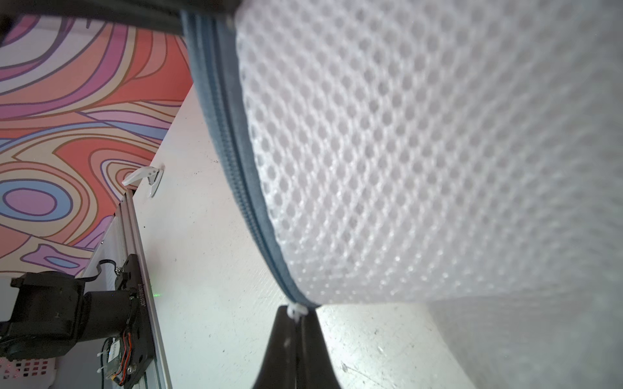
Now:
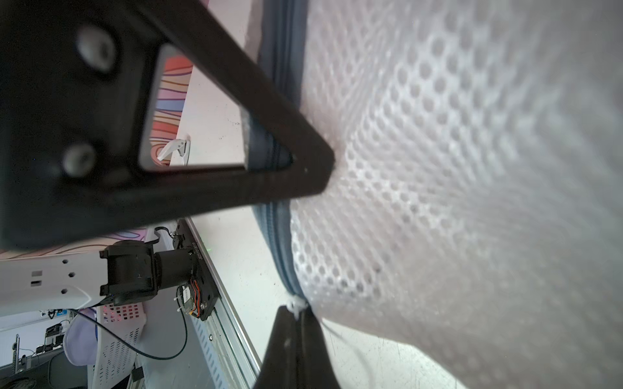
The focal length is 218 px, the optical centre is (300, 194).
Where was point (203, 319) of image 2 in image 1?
[127, 387]
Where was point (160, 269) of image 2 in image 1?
[87, 314]
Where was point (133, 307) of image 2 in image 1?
[41, 362]
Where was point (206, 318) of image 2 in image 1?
[131, 386]
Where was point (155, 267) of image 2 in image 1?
[81, 311]
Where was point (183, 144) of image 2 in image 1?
[155, 172]
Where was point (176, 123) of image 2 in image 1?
[153, 150]
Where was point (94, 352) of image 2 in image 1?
out of view
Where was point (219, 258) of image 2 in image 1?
[165, 307]
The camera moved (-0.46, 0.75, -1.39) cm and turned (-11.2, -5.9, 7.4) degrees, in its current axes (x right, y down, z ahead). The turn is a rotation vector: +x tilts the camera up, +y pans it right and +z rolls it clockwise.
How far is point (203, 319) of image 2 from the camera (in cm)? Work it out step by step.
Same point in image 1: (127, 387)
Lens distortion: small, but non-square pixels can throw off triangulation
Estimated depth ~ 39.2 cm
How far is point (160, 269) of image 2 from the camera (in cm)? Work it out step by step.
Same point in image 1: (87, 314)
Lens distortion: small, but non-square pixels can throw off triangulation
Estimated depth ~ 38.7 cm
